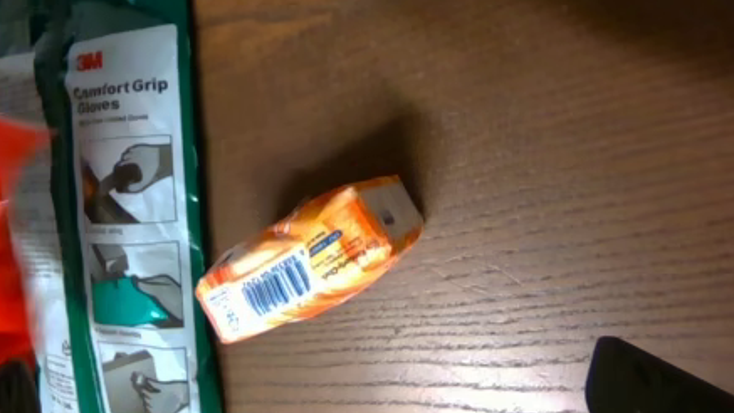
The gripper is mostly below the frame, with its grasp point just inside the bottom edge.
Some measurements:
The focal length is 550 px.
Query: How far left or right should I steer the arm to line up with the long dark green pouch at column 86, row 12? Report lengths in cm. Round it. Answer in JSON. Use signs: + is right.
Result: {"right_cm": -10}
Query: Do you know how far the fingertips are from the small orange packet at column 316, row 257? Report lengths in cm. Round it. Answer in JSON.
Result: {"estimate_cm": 8}
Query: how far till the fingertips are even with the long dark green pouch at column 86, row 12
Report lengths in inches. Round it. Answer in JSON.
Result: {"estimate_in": 8}
